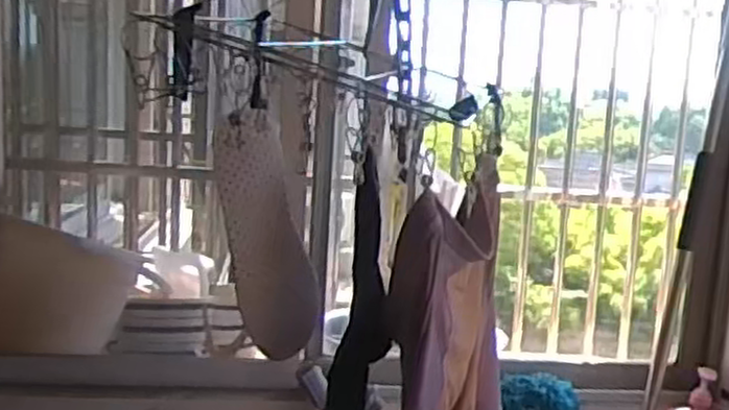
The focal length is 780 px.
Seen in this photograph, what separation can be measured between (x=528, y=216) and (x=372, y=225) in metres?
1.40

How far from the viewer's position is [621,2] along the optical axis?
6.369 feet

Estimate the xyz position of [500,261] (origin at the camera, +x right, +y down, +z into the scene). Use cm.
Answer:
(34.6, 14.4, 196.8)

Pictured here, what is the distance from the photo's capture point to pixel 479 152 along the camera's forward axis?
776 millimetres

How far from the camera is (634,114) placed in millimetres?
2024

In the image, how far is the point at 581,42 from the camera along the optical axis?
1950 millimetres

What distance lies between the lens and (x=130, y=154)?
182.5 centimetres

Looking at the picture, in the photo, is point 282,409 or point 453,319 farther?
point 282,409

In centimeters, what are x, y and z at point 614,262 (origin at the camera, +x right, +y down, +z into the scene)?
(65.3, 15.0, 202.0)

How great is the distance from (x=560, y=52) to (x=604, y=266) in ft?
1.85

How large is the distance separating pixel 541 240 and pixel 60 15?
1.30 metres

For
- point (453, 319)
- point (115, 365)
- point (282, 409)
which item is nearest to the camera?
point (453, 319)

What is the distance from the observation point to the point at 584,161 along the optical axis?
2.00 m

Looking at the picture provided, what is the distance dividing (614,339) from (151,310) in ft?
3.89

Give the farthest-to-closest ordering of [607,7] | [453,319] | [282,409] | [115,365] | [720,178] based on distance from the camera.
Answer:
[607,7], [115,365], [720,178], [282,409], [453,319]

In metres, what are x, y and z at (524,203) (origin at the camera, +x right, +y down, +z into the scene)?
(0.407, -0.002, 1.970)

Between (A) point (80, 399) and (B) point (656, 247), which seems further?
(B) point (656, 247)

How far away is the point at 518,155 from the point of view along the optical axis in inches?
76.79

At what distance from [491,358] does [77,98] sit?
5.321ft

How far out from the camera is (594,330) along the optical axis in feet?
6.61

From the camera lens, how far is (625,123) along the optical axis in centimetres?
202.2

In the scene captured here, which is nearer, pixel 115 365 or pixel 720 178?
pixel 720 178

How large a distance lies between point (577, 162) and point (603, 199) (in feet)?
0.39
